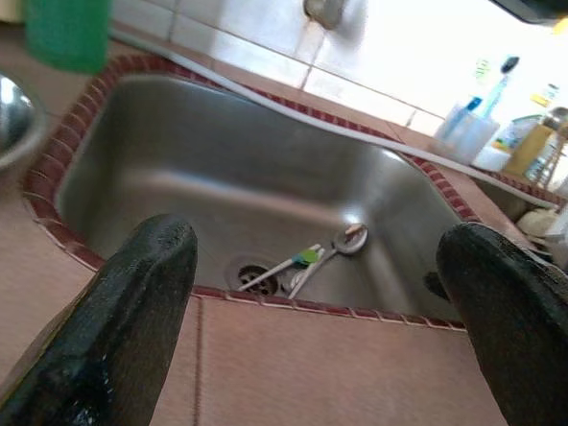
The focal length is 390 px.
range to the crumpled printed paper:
Not in this picture
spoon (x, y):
(348, 238)
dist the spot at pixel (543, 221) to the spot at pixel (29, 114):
748 mm
